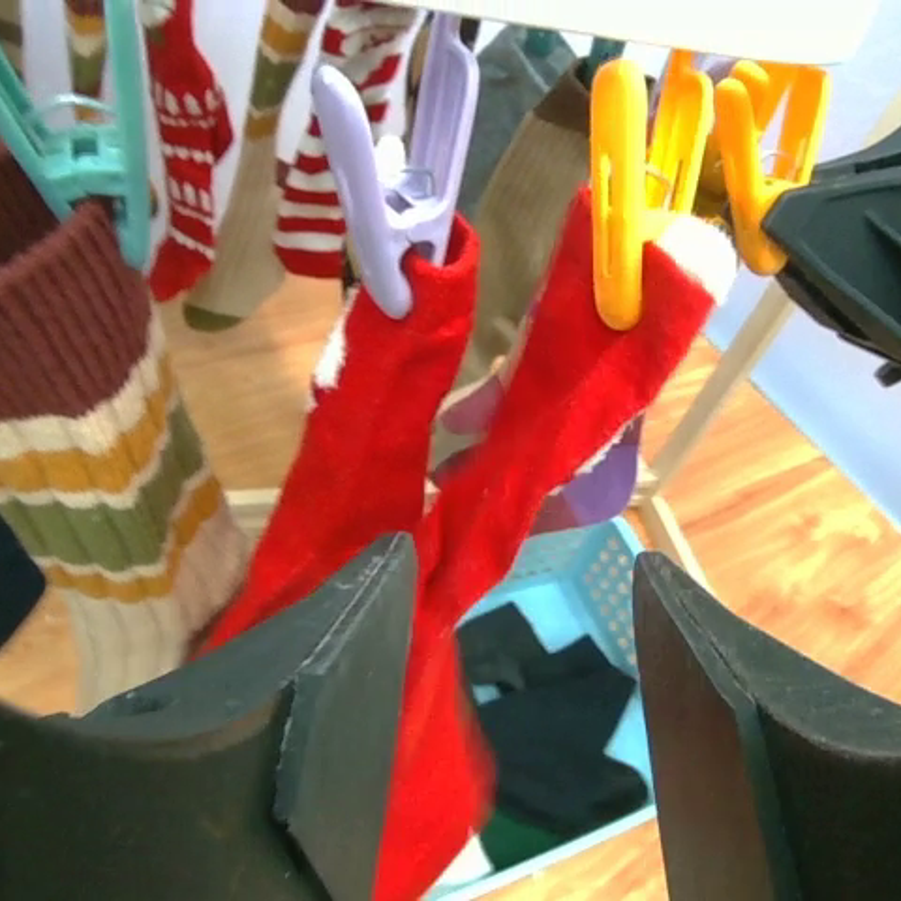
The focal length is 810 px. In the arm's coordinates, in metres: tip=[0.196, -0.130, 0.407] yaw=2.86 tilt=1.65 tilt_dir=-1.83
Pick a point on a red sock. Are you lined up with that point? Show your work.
Red sock: at (590, 376)
Going straight down, the gripper lands: below the image
Gap right in the image: about 0.008 m
Gap up in the image: about 0.035 m
Image right, in the arm's axes = (cos(yaw), sin(yaw)) = (cos(2.86), sin(2.86)) = (-0.961, 0.278)
Image up, in the arm's axes = (-sin(yaw), cos(yaw)) = (-0.278, -0.961)
Move = gap right * image right + gap up * image up = 0.008 * (-0.961, 0.278) + 0.035 * (-0.278, -0.961) = (-0.017, -0.031) m
Target = tip + move = (0.196, -0.130) + (-0.017, -0.031) = (0.179, -0.161) m
Length of the move = sqrt((-0.017)^2 + (-0.031)^2) = 0.035 m
Lined up (within 0.02 m)? 0.035 >= 0.02, so no
